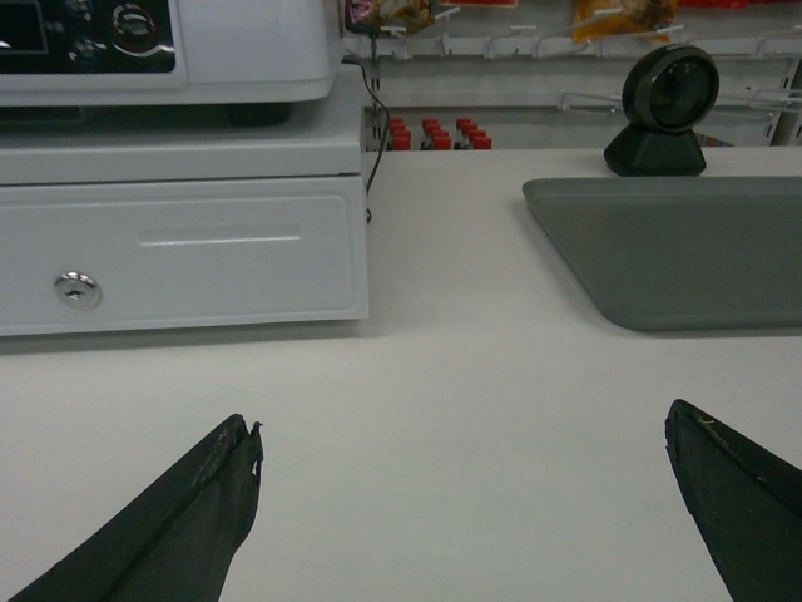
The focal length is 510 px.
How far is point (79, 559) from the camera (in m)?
0.064
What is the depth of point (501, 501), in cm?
19.2
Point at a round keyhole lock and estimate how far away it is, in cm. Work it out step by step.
Position in the image: (77, 289)
Edge pixels: (57, 290), (100, 290)
Span in pixels = 100 - 57 = 43 px
Actual span ≈ 2.1 cm
Distance = focal length * actual span / span in pixels = 510 * 2.1 / 43 = 24.9 cm
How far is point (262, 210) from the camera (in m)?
0.241
